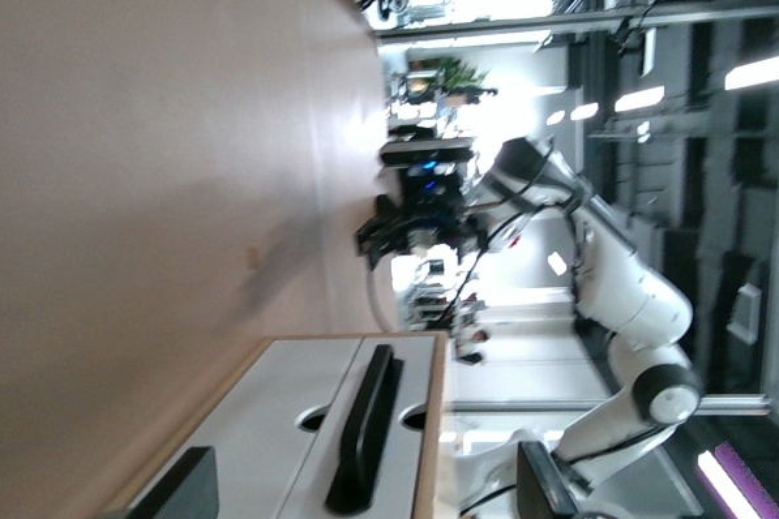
From the fingertips, the distance to the handle at pixel (367, 423) comes to 19.0 cm.
